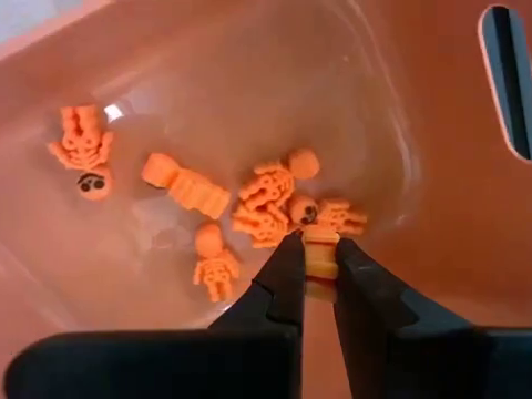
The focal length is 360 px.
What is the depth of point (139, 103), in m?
0.136
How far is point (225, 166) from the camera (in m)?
0.149
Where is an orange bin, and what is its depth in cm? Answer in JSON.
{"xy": [237, 81], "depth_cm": 14.1}
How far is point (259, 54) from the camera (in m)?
0.139
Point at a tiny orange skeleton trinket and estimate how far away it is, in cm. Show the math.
Location: (218, 265)
Edge pixels: (197, 261), (237, 264)
Size in pixels = √((237 − 197)² + (264 − 261)²) = 40 px
Actual size ≈ 1.7 cm
Depth = focal length × actual size / size in pixels = 360 × 1.7 / 40 = 15.3 cm
